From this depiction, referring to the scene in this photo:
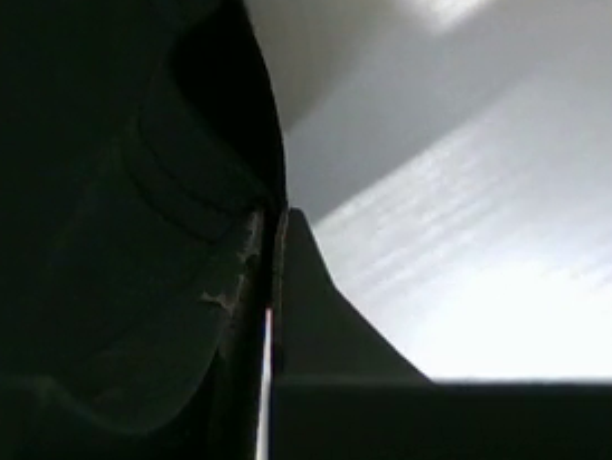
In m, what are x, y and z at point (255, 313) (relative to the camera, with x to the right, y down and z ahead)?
(-0.006, 0.010, 0.109)

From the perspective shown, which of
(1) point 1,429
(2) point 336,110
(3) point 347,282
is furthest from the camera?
(3) point 347,282

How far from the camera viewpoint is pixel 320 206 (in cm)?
20.7

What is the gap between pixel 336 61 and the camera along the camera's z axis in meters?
0.189

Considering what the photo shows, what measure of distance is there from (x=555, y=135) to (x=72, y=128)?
0.118m

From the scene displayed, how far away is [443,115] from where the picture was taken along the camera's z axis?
0.186 metres

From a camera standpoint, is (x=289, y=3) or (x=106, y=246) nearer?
(x=289, y=3)

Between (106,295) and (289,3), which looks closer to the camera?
(289,3)

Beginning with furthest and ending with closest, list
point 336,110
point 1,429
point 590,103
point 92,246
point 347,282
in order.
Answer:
point 92,246
point 347,282
point 336,110
point 590,103
point 1,429

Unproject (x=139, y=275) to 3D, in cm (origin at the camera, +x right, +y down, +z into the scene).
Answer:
(-4.4, 1.2, 23.4)

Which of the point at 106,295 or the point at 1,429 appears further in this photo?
the point at 106,295

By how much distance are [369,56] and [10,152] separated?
0.105 meters

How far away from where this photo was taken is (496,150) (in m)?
0.185

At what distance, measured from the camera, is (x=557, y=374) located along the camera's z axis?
0.205 m

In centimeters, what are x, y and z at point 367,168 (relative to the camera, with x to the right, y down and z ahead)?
(1.4, -1.4, 19.8)

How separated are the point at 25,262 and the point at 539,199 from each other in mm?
142

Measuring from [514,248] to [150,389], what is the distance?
132mm

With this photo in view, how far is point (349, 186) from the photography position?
0.662 ft

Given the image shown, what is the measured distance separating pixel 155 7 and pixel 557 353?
12.1cm

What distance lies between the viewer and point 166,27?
20.0cm

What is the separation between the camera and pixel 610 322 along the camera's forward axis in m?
0.195

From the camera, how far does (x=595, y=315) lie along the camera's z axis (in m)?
0.195

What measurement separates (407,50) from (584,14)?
3.7 centimetres
